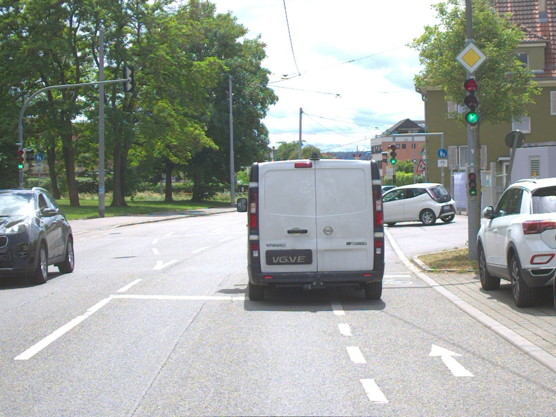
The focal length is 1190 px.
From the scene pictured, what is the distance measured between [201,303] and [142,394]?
7.10m

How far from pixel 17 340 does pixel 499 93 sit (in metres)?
12.6

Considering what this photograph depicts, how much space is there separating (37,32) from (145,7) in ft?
22.4

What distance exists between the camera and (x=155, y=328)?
1320 centimetres

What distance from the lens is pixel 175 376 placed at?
9.72 meters

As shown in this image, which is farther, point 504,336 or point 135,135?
point 135,135

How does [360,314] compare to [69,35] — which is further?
[69,35]

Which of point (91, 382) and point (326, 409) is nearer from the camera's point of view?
point (326, 409)

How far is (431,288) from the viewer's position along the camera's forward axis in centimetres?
1816

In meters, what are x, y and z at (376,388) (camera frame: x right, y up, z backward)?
(0.77, -1.39, -9.27)

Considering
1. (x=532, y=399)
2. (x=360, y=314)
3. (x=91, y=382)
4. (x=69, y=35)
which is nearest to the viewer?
(x=532, y=399)

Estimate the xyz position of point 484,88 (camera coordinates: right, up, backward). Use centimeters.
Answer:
(359, 207, -2072)

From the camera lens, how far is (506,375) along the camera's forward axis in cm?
978

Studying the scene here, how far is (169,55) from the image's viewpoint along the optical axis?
7099 centimetres

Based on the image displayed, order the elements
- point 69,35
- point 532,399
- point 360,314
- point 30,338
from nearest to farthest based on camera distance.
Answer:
1. point 532,399
2. point 30,338
3. point 360,314
4. point 69,35

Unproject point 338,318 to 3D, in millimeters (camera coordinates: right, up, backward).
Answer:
(720, -1306, -14233)

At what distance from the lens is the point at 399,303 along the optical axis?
52.4 feet

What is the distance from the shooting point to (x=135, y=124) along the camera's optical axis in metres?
73.5

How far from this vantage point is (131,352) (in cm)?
1116

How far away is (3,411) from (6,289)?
439 inches

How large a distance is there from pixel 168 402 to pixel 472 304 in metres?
7.68

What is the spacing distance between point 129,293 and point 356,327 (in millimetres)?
5179

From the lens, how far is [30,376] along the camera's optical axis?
9.65m
